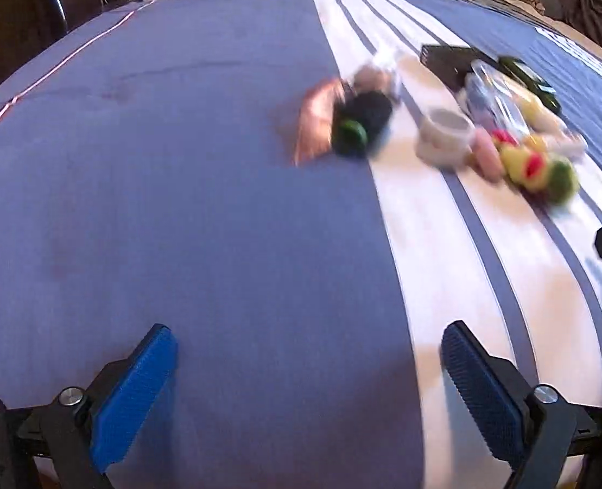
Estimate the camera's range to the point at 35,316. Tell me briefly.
The point at 35,316 sits 12 cm from the camera.
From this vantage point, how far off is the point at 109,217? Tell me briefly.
The distance from the camera to the point at 109,217 is 16 cm.
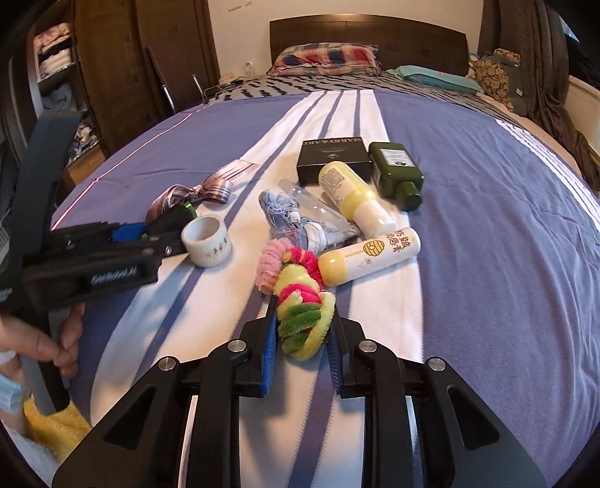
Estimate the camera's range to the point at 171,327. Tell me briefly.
The point at 171,327 sits 13 cm from the camera.
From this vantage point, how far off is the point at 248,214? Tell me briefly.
The distance from the camera to the point at 248,214 is 20 cm.
